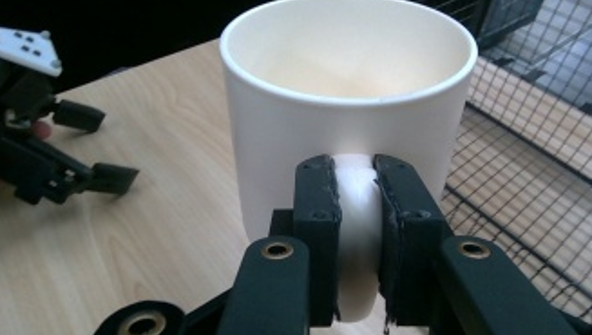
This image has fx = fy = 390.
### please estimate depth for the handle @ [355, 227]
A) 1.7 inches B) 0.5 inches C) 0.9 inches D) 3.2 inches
D

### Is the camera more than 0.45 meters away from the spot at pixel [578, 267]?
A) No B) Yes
A

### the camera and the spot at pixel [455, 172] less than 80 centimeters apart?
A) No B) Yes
B

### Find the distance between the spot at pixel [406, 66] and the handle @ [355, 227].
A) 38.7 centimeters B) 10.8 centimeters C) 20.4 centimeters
B

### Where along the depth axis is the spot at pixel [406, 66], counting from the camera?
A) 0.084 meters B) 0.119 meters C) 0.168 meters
C

